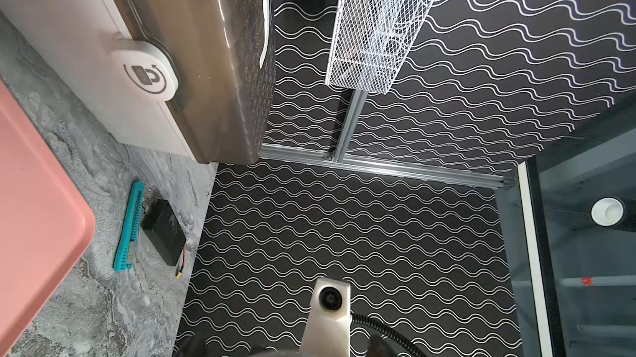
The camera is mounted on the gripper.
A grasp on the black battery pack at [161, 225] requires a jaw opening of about 3 inches.
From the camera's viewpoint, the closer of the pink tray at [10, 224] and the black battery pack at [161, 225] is the pink tray.
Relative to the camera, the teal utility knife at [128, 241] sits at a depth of 17 inches.
